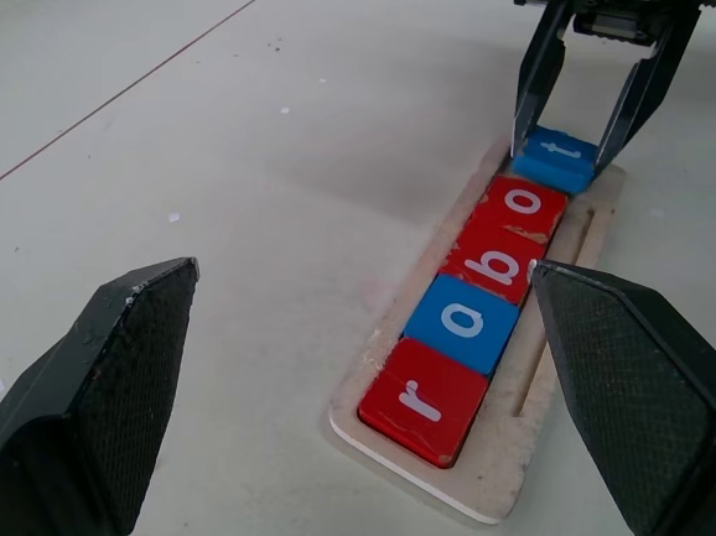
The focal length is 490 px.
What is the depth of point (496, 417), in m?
0.15
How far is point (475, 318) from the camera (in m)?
0.17
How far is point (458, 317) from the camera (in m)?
0.17
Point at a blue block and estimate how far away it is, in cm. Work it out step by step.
Pixel: (461, 319)
Edges: (422, 301), (506, 343)
Span in pixels = sqrt((506 - 422)^2 + (343 - 301)^2) = 94 px
True span ≈ 3.2 cm
Distance from the camera = focal length * true span / span in pixels = 490 * 3.2 / 94 = 16.7 cm
